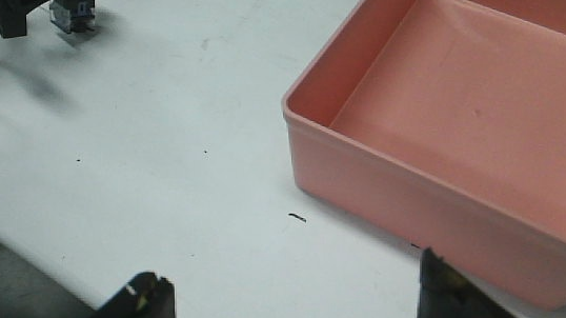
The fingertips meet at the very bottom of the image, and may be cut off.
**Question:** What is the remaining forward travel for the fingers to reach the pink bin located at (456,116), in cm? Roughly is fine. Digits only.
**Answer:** 36

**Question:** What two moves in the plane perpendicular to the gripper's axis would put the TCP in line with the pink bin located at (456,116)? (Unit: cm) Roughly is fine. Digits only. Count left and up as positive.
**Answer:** -15, -5

